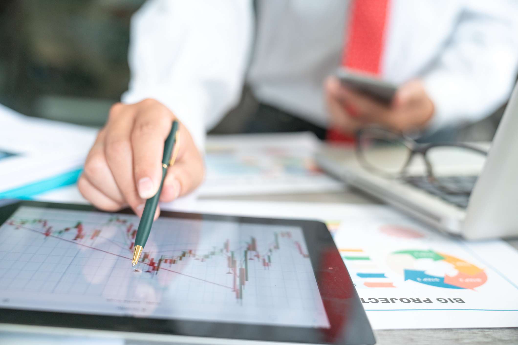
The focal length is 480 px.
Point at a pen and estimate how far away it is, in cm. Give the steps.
Location: (154, 198)
Edge pixels: (132, 266), (177, 121)
Span in pixels = √((177 − 132)² + (266 − 121)²) = 152 px
Actual span ≈ 11.0 cm
Depth = focal length × actual span ÷ span in pixels = 480 × 11.0 ÷ 152 = 34.7 cm
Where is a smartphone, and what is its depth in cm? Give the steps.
Location: (368, 85)
Edge pixels: (336, 72), (393, 96)
Span in pixels = √((393 − 336)² + (96 − 72)²) = 62 px
Actual span ≈ 6.9 cm
Depth = focal length × actual span ÷ span in pixels = 480 × 6.9 ÷ 62 = 53.4 cm
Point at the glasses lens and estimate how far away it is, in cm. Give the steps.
Location: (455, 167)
Edge pixels: (426, 158), (478, 174)
Span in pixels = √((478 − 426)² + (174 − 158)²) = 54 px
Actual span ≈ 6.0 cm
Depth = focal length × actual span ÷ span in pixels = 480 × 6.0 ÷ 54 = 53.3 cm
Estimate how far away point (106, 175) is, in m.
0.38
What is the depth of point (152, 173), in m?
0.36
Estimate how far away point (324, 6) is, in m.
0.74
